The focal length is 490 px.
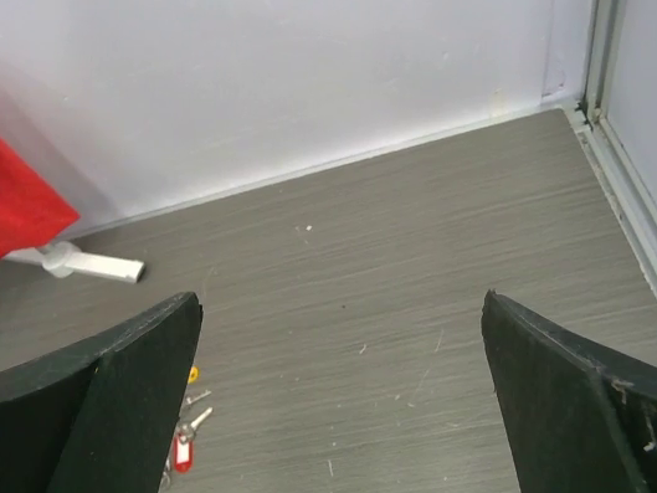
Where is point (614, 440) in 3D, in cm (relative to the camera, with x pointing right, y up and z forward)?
(4.5, -3.1, 7.5)

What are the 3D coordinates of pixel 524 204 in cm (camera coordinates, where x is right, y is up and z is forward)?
(25.4, 5.5, 62.2)

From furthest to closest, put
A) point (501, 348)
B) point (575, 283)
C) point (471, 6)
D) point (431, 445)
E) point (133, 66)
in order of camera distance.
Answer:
point (133, 66)
point (471, 6)
point (575, 283)
point (431, 445)
point (501, 348)

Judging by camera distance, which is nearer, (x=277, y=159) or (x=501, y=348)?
(x=501, y=348)

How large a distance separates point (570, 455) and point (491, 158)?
637 mm

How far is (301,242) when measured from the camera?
705 mm

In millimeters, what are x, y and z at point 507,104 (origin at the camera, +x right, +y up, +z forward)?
(265, 210, 710)

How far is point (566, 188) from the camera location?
0.61 metres

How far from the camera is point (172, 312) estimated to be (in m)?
0.13

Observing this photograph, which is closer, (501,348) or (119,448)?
(119,448)

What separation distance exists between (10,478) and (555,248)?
0.60m

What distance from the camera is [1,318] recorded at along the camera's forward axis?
82.5cm

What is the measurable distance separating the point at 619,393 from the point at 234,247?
694 millimetres

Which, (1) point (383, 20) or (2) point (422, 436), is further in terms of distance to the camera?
(1) point (383, 20)

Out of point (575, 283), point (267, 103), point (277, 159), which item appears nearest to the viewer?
point (575, 283)

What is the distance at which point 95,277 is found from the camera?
0.80 meters

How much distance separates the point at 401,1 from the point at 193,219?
0.46 meters

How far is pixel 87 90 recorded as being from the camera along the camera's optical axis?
664mm

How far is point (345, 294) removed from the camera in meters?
0.64

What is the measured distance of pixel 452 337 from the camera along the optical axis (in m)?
0.56

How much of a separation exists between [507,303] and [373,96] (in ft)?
1.99

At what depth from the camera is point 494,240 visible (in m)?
0.61

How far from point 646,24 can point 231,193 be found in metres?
0.61
